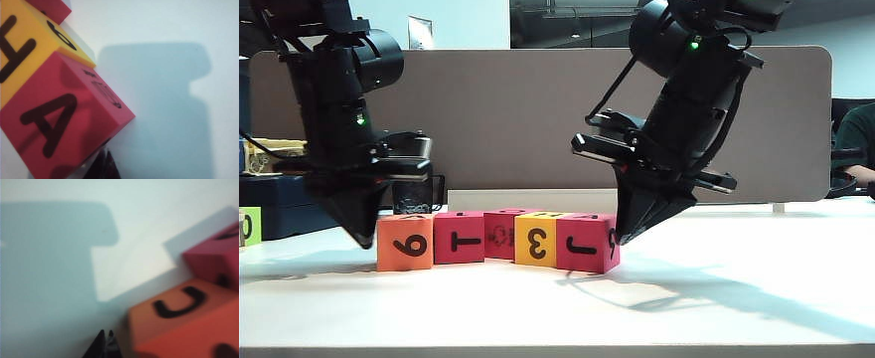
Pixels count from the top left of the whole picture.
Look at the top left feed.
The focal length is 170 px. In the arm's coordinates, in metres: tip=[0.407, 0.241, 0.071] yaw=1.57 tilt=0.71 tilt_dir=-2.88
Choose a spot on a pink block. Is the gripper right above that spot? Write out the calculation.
Pink block: pixel (56, 123)
Going straight down, the gripper lands at: (119, 144)
Error right in the image ≈ -0.018 m
Error up in the image ≈ 0.018 m
Image right, in the arm's axes = (cos(yaw), sin(yaw)) = (cos(1.57), sin(1.57)) = (0.001, 1.000)
Image up, in the arm's axes = (-sin(yaw), cos(yaw)) = (-1.000, 0.001)
Move = error right × image right + error up × image up = -0.018 × (0.001, 1.000) + 0.018 × (-1.000, 0.001) = (-0.018, -0.018) m
New position = tip + move = (0.407, 0.241) + (-0.018, -0.018) = (0.389, 0.223) m
Length of the move = √((-0.018)² + (-0.018)²) = 0.025 m
Lined up (within 0.02 m)? 0.025 ≥ 0.02, so no
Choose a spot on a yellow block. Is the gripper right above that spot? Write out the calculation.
Yellow block: pixel (22, 49)
Going straight down, the gripper lands at: (119, 144)
Error right in the image ≈ -0.040 m
Error up in the image ≈ 0.057 m
Image right, in the arm's axes = (cos(yaw), sin(yaw)) = (cos(1.57), sin(1.57)) = (0.001, 1.000)
Image up, in the arm's axes = (-sin(yaw), cos(yaw)) = (-1.000, 0.001)
Move = error right × image right + error up × image up = -0.040 × (0.001, 1.000) + 0.057 × (-1.000, 0.001) = (-0.057, -0.040) m
New position = tip + move = (0.407, 0.241) + (-0.057, -0.040) = (0.350, 0.201) m
Length of the move = √((-0.057)² + (-0.040)²) = 0.070 m
Lined up (within 0.02 m)? 0.070 ≥ 0.02, so no
